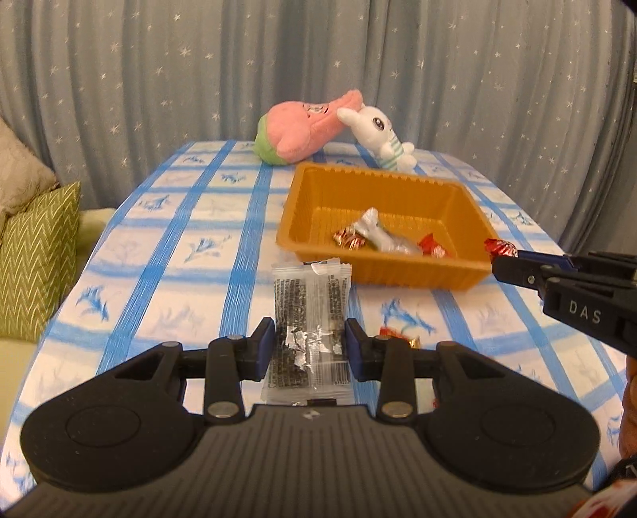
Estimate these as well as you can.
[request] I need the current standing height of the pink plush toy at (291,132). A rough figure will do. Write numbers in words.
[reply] one hundred forty-three millimetres
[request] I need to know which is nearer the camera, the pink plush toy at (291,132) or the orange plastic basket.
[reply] the orange plastic basket
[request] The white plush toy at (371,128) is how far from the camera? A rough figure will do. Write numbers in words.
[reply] five hundred thirty-three millimetres
